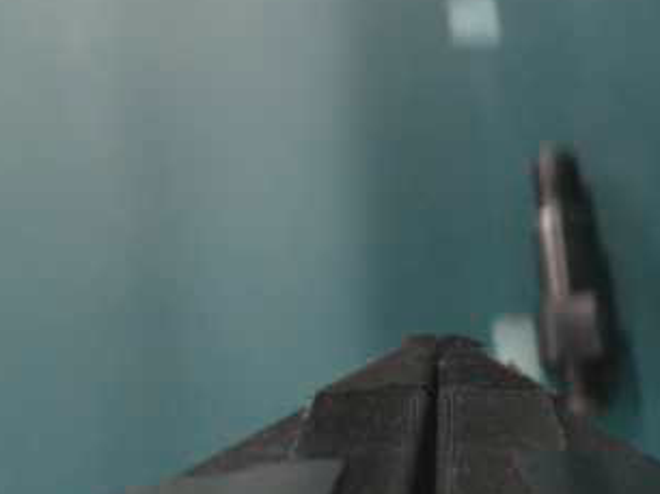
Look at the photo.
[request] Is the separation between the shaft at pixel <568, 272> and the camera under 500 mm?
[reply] Yep
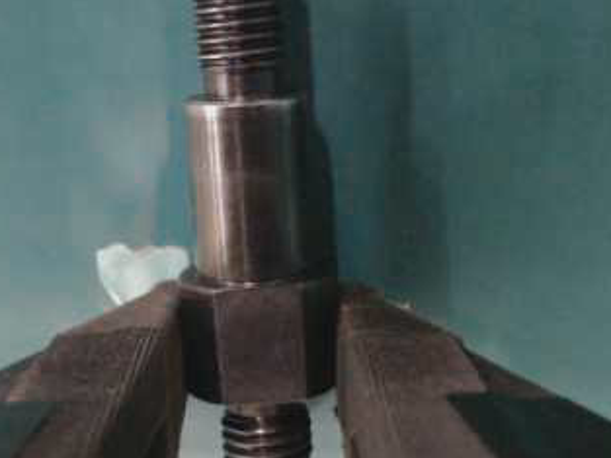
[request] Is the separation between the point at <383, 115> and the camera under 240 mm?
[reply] Yep
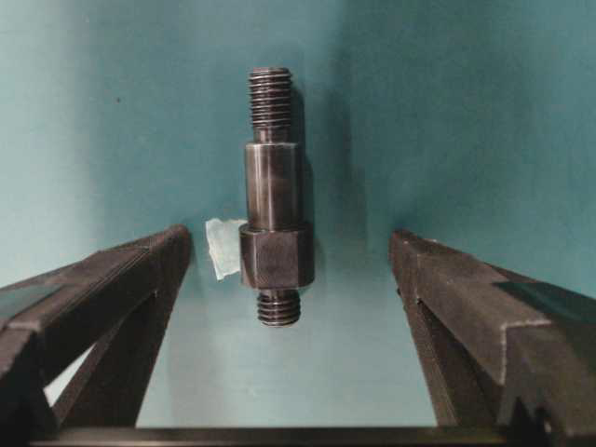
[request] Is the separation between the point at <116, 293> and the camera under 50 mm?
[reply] Nope
